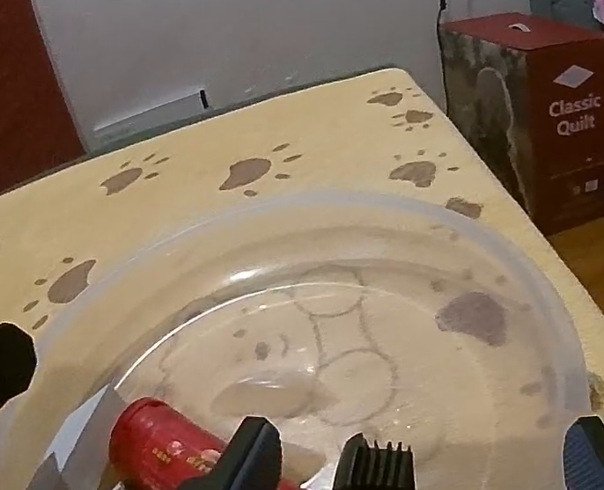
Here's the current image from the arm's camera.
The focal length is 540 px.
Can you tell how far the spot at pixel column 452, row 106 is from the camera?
Approximately 161.0 centimeters
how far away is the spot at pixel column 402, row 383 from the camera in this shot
Approximately 19.8 centimeters
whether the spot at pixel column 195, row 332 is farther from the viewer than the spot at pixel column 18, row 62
Nope
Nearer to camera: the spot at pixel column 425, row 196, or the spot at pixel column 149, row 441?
The spot at pixel column 149, row 441
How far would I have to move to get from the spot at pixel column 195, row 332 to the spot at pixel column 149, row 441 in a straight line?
Approximately 9.4 centimeters
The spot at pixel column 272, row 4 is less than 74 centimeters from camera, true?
Nope
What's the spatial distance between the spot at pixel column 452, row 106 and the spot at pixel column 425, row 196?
Approximately 142.5 centimeters
